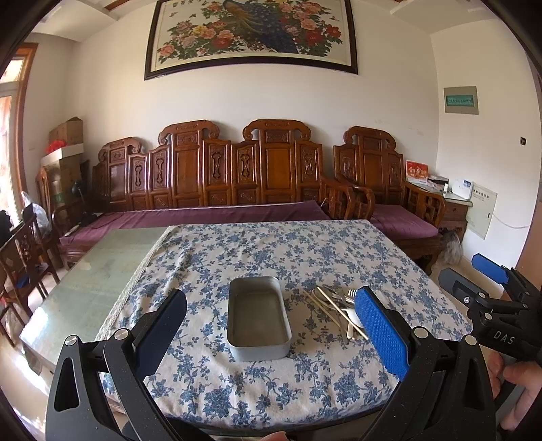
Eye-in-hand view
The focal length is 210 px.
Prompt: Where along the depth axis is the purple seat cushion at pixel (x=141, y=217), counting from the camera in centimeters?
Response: 134.2

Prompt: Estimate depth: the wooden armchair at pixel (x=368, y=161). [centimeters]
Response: 153.8

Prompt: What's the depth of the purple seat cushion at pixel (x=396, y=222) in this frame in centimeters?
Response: 118.1

